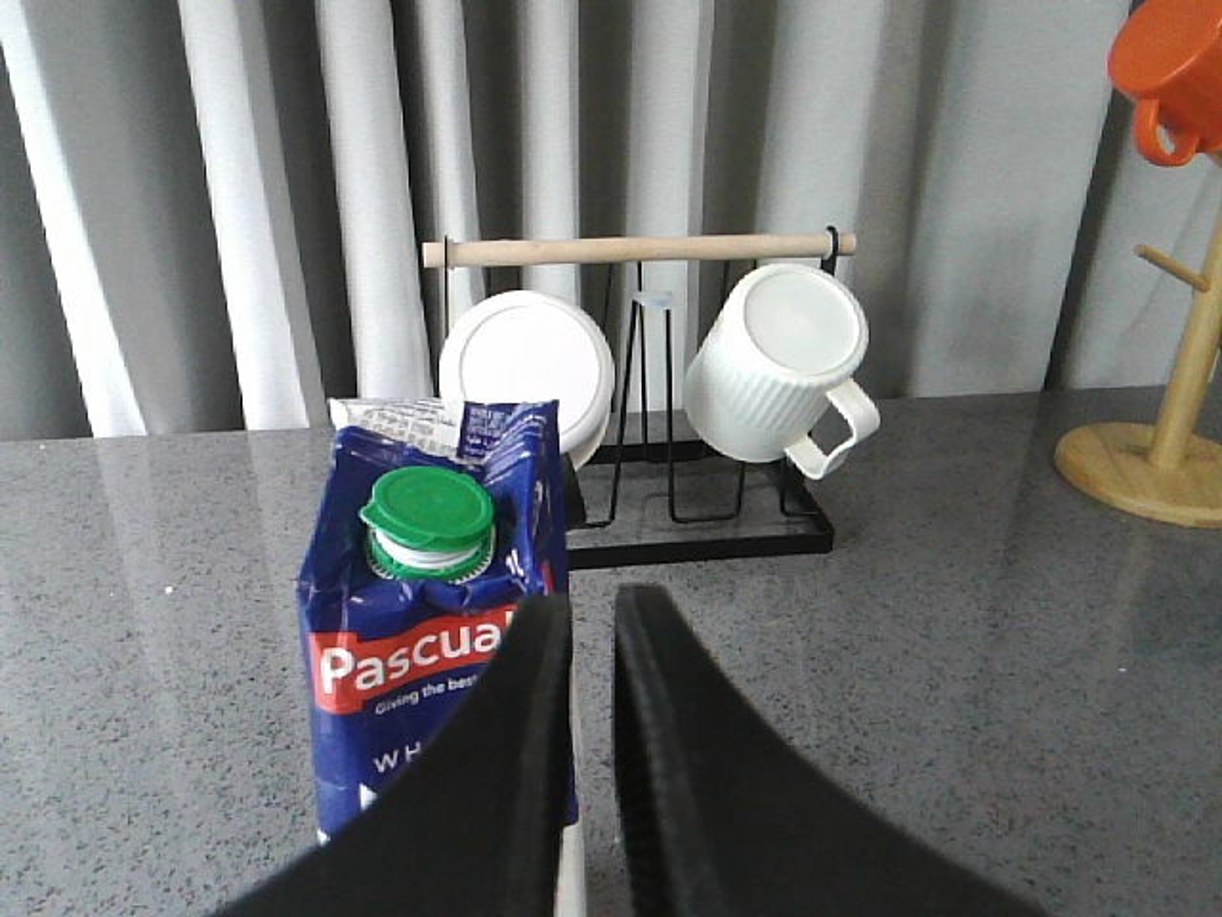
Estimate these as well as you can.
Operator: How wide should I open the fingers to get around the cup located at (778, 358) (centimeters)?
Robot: 10.0 centimeters
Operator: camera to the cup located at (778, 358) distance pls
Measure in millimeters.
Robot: 482 millimeters
